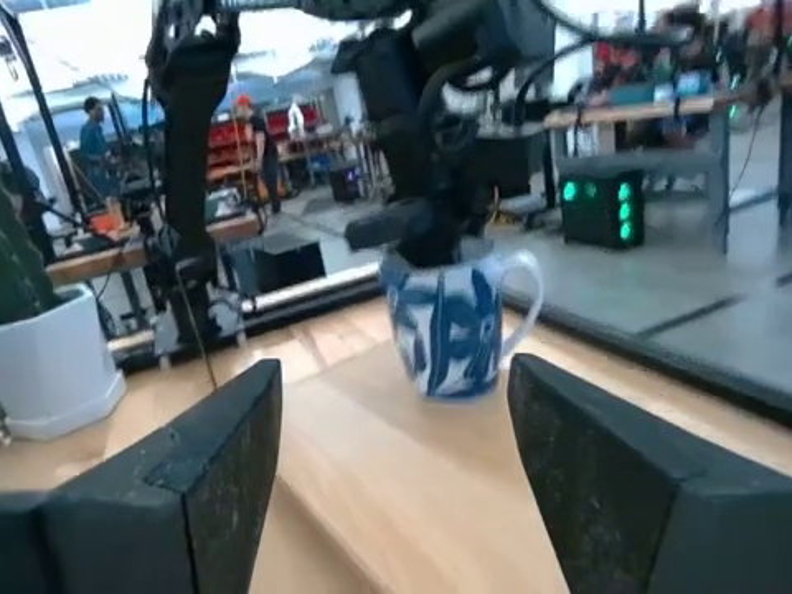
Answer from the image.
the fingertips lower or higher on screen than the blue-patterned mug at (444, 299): Lower
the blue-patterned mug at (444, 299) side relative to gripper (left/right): Right
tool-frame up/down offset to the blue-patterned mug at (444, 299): Down 3 in
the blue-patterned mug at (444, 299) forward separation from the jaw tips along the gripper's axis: 10 in
